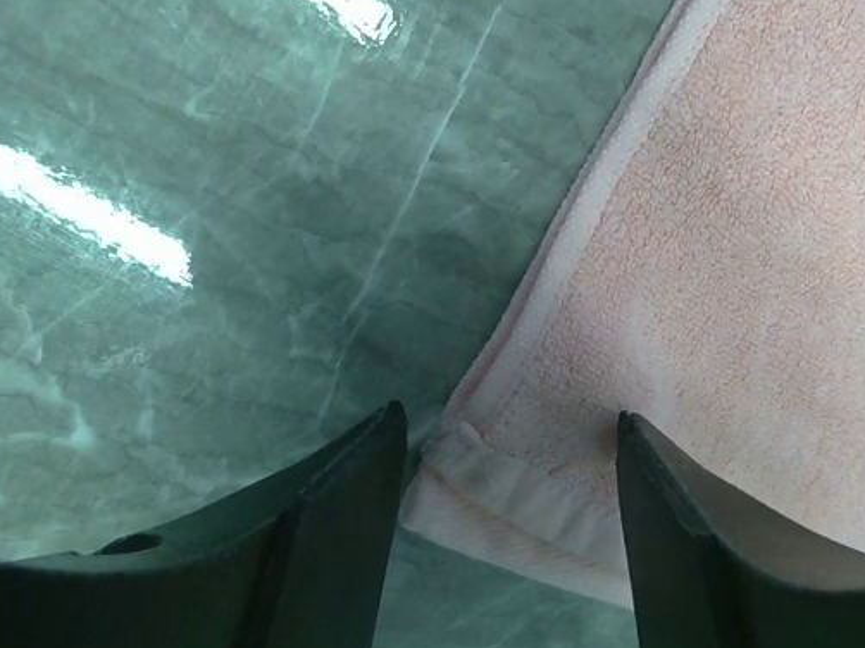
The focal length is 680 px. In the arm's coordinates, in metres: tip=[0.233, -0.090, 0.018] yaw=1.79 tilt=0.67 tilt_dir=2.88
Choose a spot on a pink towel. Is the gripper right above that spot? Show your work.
Pink towel: pixel (810, 259)
Going straight down, the gripper lands at: (495, 408)
Gap right in the picture ≈ 0.080 m
Gap up in the picture ≈ 0.032 m
Picture right, in the arm's axes = (cos(yaw), sin(yaw)) = (cos(1.79), sin(1.79)) = (-0.217, 0.976)
Picture up, in the arm's axes = (-sin(yaw), cos(yaw)) = (-0.976, -0.217)
Move = gap right × picture right + gap up × picture up = 0.080 × (-0.217, 0.976) + 0.032 × (-0.976, -0.217) = (-0.049, 0.071) m
New position = tip + move = (0.233, -0.090) + (-0.049, 0.071) = (0.184, -0.019) m
Length of the move = √((-0.049)² + 0.071²) = 0.086 m
Lined up (within 0.02 m)? 0.086 ≥ 0.02, so no
